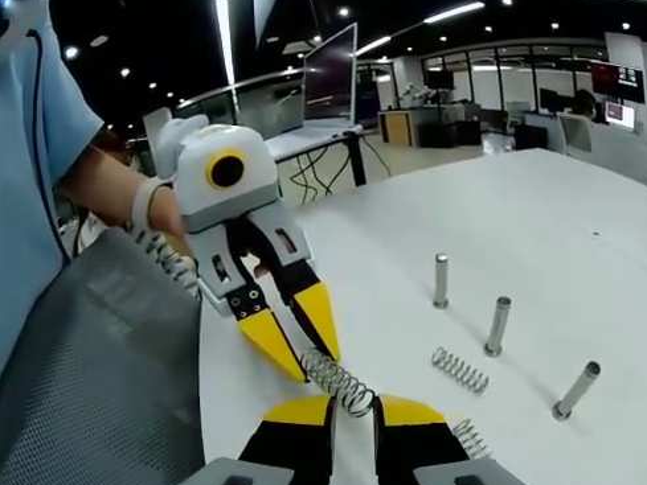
estimated 3D distance, the spot at pixel x=244, y=381 to the spot at pixel x=148, y=336:
5.1 inches.
estimated 3D distance, the spot at pixel x=322, y=246 to the spot at pixel x=324, y=220:
4.3 inches.
estimated 3D distance, the spot at pixel x=146, y=383 to the spot at pixel x=181, y=362:
2.5 inches.
the spot at pixel x=244, y=381 vs the spot at pixel x=324, y=220 nearer:
The spot at pixel x=244, y=381.
